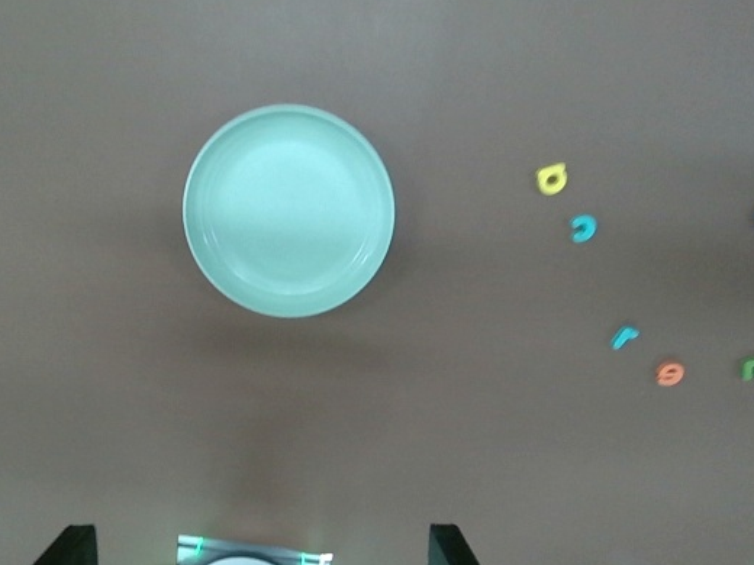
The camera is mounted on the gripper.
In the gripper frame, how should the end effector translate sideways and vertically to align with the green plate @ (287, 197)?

Move 2 mm left and 150 mm up.

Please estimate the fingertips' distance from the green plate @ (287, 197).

My estimate: 419 mm.

